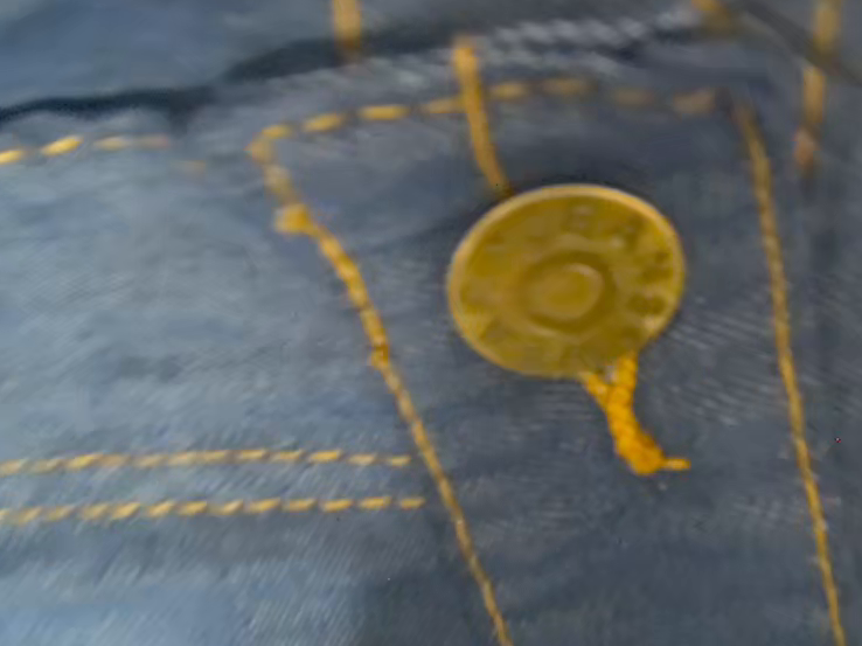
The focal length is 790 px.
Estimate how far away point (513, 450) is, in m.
0.088
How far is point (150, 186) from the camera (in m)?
0.072
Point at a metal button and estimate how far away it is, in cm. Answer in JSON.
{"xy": [565, 280], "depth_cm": 7.8}
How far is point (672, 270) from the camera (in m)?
0.079
